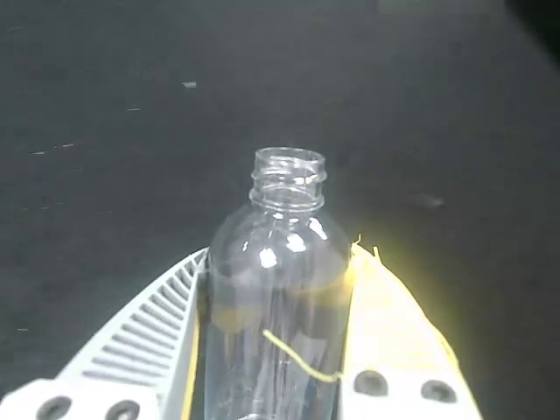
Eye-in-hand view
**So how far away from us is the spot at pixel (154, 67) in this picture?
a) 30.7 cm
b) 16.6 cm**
a) 30.7 cm

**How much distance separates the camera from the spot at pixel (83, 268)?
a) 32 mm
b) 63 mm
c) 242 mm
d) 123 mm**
c) 242 mm

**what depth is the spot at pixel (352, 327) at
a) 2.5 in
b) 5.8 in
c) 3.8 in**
c) 3.8 in

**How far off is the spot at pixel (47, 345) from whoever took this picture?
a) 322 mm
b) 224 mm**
b) 224 mm

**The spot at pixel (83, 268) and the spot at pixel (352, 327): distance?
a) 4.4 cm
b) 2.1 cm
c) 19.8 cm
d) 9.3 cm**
c) 19.8 cm

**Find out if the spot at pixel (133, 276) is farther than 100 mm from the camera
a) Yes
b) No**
a) Yes

